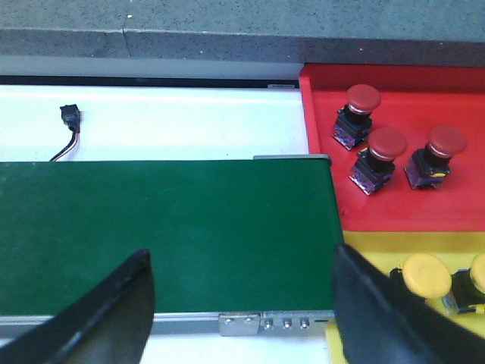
<question>Nudging the red-capped button at x=362, y=96 sideways with fingers on its left side in the camera's view: away from the gripper or toward the gripper?</question>
<answer>away from the gripper</answer>
<question>Picture a shutter sliding down over the image from the top. Which gets covered first: the red-capped button at x=362, y=96 or the yellow button at x=427, y=276?</question>
<answer>the red-capped button</answer>
<question>If the red-capped button at x=362, y=96 is nudged a bit to the right in the camera view, does the horizontal gap between it and the red button at x=447, y=139 shrink?</question>
<answer>yes</answer>
